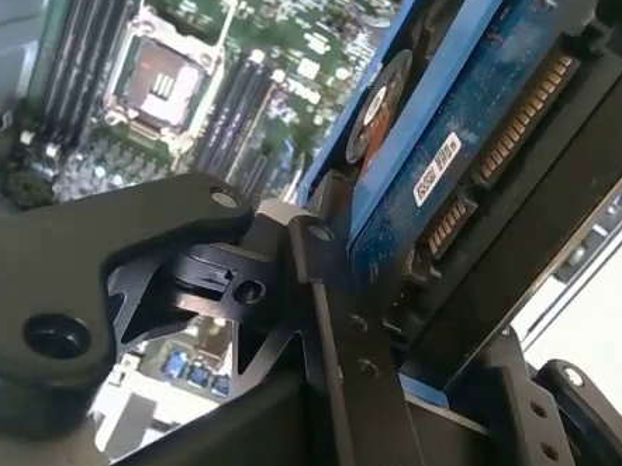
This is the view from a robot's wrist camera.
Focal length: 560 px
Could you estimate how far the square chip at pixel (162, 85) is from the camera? 448 mm from the camera.
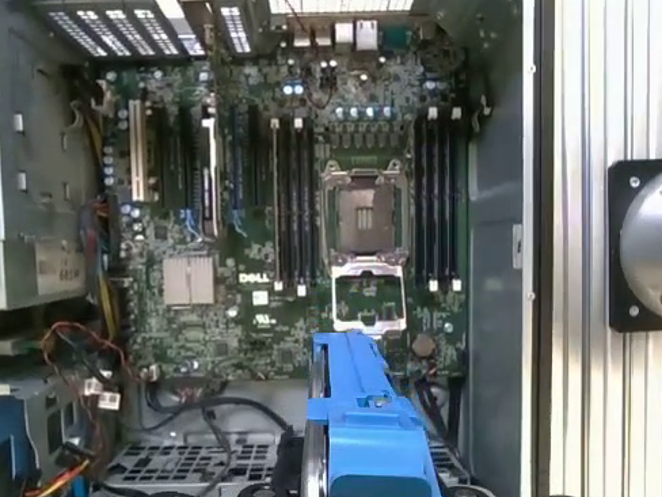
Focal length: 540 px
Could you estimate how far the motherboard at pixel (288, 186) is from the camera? 478 mm from the camera.
